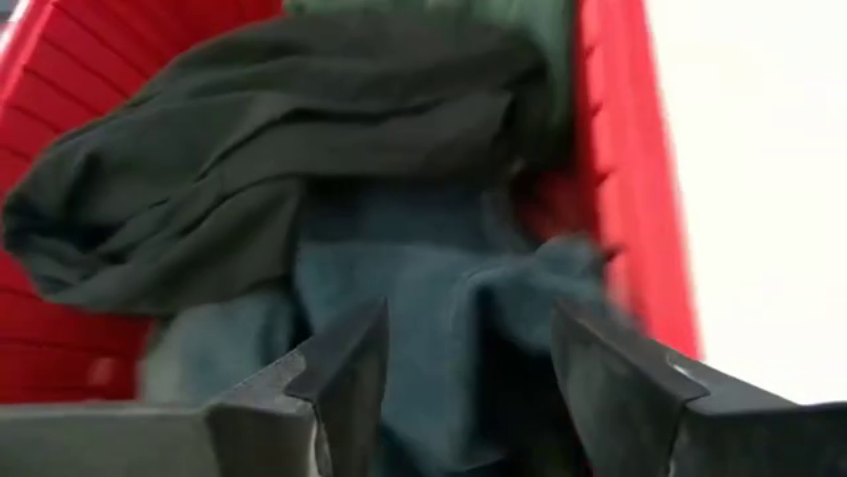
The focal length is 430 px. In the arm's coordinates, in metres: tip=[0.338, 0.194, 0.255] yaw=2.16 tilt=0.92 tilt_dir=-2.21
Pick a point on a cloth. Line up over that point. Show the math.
Cloth: at (151, 210)
Where the gripper would land: (581, 420)
Offset right in the image ≈ -0.180 m
Offset up in the image ≈ 0.089 m
Image right, in the arm's axes = (cos(yaw), sin(yaw)) = (cos(2.16), sin(2.16)) = (-0.556, 0.831)
Image up, in the arm's axes = (-sin(yaw), cos(yaw)) = (-0.831, -0.556)
Move = offset right * image right + offset up * image up = -0.180 * (-0.556, 0.831) + 0.089 * (-0.831, -0.556) = (0.026, -0.199) m
Target = tip + move = (0.338, 0.194) + (0.026, -0.199) = (0.364, -0.005) m
Distance to move = sqrt(0.026^2 + (-0.199)^2) = 0.201 m
Lined up already (within 0.02 m)? 0.201 >= 0.02, so no
